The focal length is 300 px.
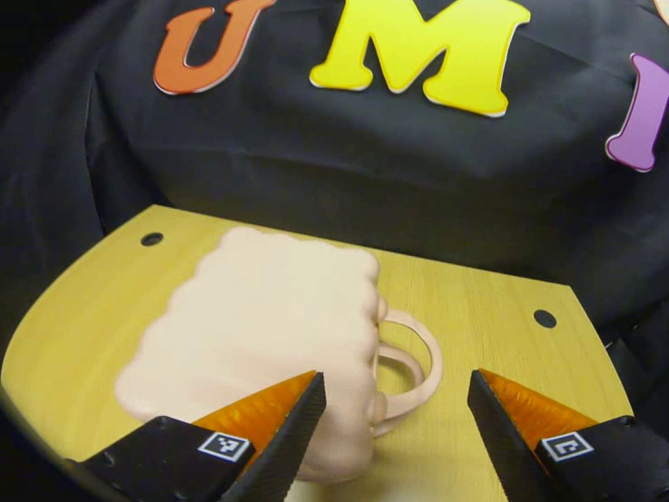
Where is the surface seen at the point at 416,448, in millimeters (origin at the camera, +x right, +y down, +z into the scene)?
(76, 254, 247)

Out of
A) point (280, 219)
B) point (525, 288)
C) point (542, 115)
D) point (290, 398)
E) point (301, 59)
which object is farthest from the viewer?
point (280, 219)

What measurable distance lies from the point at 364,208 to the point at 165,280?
1.345 ft

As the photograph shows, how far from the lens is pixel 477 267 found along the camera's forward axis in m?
0.565

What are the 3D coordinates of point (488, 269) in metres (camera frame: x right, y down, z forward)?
(0.339, 0.045, 0.577)

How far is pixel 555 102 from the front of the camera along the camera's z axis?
0.328m

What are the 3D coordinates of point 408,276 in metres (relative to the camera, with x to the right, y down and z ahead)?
(0.135, 0.054, 0.521)

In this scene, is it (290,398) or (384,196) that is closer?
(290,398)

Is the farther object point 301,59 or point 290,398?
point 301,59

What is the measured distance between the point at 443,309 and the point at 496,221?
22.9 cm

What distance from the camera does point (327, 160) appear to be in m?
0.512

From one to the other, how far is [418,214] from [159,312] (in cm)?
50.7

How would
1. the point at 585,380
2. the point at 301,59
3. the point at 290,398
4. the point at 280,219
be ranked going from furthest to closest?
the point at 280,219 > the point at 301,59 > the point at 585,380 > the point at 290,398

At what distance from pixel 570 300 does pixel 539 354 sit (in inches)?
8.44

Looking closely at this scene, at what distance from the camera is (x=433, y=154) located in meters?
0.454

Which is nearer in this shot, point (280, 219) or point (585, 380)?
point (585, 380)

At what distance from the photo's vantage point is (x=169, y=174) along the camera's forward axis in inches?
24.68

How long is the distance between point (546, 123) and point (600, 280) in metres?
0.452

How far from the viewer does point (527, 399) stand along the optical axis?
0.085 metres

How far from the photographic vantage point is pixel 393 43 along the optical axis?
36.0cm

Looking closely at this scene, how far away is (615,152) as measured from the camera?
0.326 m

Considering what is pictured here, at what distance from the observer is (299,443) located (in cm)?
9.3

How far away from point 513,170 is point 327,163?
0.340 m
